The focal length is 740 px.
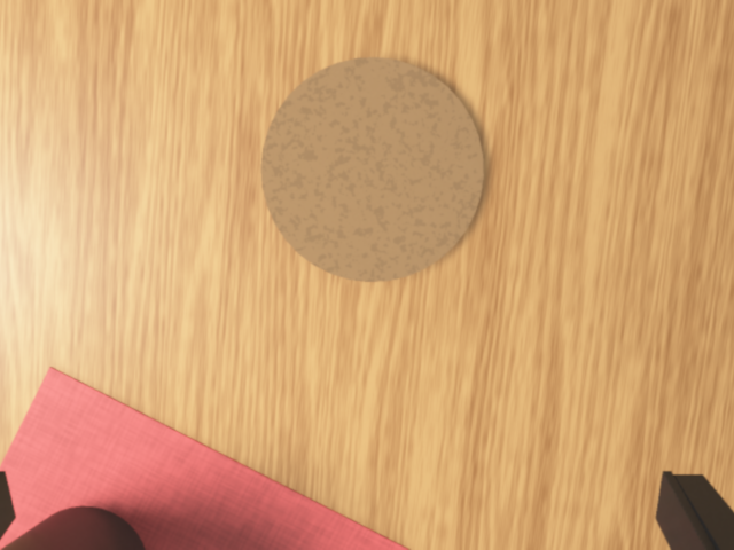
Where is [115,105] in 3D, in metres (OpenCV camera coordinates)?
(-0.110, -0.074, 0.325)

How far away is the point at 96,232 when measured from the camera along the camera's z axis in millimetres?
332

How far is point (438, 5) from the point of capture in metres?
0.319

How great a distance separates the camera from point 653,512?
13.66 inches

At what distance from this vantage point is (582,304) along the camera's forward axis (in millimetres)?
335

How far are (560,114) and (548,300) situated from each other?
83 millimetres

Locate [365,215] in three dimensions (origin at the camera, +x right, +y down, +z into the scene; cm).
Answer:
(-0.1, -2.6, 32.6)

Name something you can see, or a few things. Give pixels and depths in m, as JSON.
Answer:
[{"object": "coaster", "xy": [372, 170], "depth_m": 0.324}]

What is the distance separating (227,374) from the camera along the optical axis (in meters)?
0.340

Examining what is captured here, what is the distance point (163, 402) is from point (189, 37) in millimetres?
164

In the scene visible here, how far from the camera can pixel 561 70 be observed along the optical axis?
322mm

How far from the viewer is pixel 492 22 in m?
0.320

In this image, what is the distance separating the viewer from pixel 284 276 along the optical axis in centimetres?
33.4

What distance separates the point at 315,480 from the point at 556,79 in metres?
0.212

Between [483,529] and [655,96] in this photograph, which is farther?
[483,529]

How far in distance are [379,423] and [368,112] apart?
14.1 centimetres
